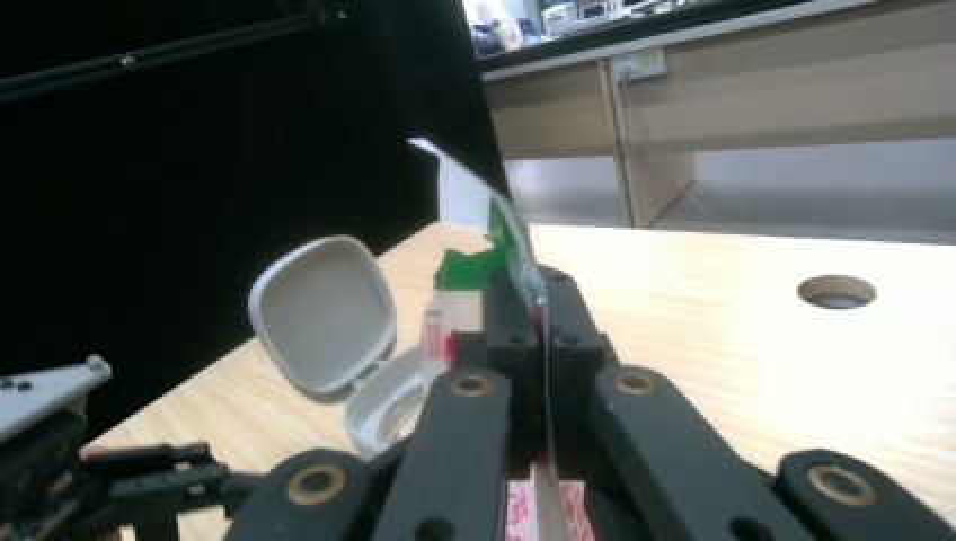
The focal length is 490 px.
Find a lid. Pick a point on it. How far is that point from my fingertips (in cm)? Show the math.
Where the fingertips would meet: at (516, 299), depth ~ 11.2 cm
Lid: at (321, 298), depth ~ 25.9 cm
Ahead = object depth - fingertip depth = 25.9 - 11.2 = 14.7 cm
Right of the fingertips ~ -9.1 cm
Down from the fingertips ~ 0.8 cm
Distance = sqrt(ahead**2 + right**2 + down**2) = sqrt(14.7**2 + (-9.1)**2 + 0.8**2) = 17.3 cm
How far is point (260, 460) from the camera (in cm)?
39.9
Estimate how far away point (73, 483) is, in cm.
21.7
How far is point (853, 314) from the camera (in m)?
0.353
